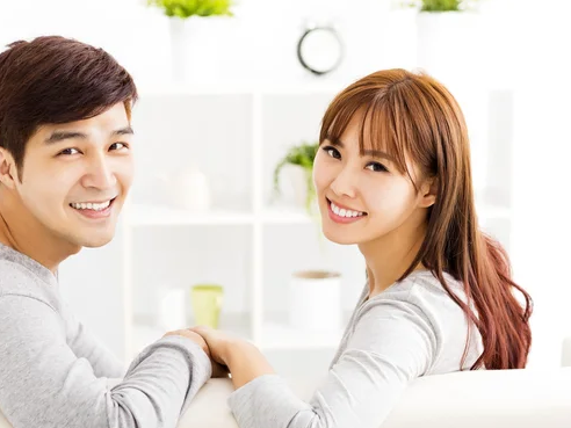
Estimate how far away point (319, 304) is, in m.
3.342
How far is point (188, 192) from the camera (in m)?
3.266
